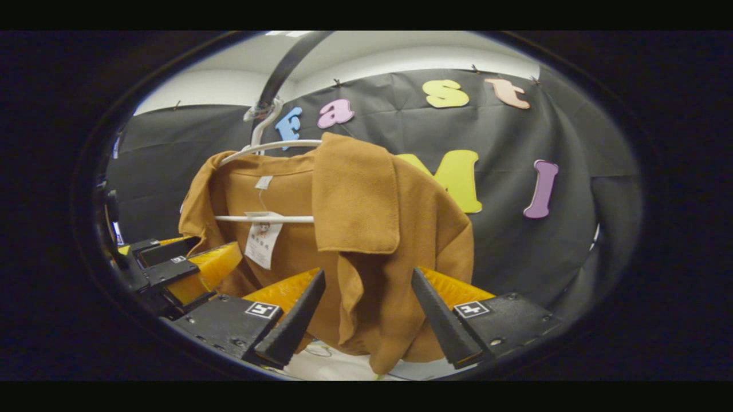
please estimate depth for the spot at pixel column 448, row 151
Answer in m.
0.482 m
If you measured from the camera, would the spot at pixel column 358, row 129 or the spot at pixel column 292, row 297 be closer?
The spot at pixel column 292, row 297
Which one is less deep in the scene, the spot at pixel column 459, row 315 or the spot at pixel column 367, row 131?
The spot at pixel column 459, row 315
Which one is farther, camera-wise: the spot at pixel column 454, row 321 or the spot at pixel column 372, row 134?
The spot at pixel column 372, row 134
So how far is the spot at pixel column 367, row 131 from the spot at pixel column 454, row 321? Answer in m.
0.682 m
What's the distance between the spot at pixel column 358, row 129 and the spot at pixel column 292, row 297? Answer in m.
0.676 m
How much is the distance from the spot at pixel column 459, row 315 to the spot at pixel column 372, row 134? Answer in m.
0.665 m
